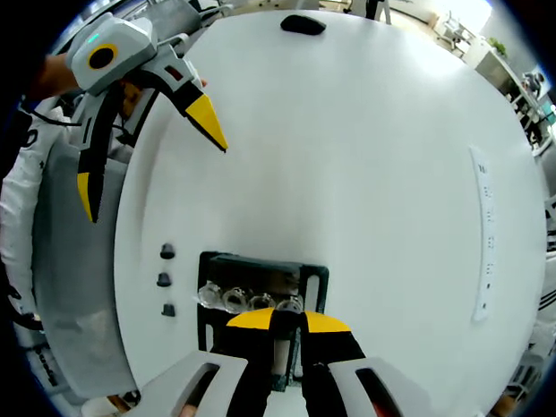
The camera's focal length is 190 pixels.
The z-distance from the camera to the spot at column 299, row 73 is 0.234 meters.
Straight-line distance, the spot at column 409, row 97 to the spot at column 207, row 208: 0.340 meters.
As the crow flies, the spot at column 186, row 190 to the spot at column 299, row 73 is 0.231 meters.
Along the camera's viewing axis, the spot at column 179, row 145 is 0.227 meters out.
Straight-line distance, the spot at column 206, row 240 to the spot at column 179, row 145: 0.139 meters.
